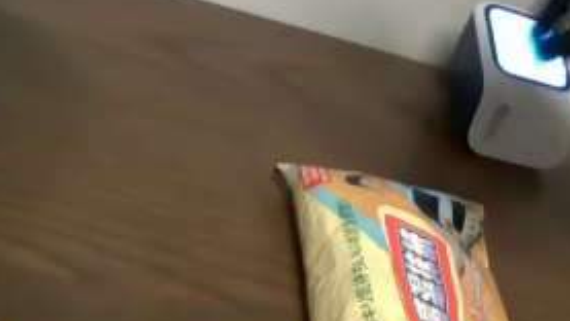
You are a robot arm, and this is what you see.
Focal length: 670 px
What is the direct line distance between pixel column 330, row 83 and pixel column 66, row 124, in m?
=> 0.218 metres
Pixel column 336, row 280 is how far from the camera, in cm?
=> 31.3 centimetres
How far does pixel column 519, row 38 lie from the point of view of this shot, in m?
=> 0.524 metres
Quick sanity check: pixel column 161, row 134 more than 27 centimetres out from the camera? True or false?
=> true
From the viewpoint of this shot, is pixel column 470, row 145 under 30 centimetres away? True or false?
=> false
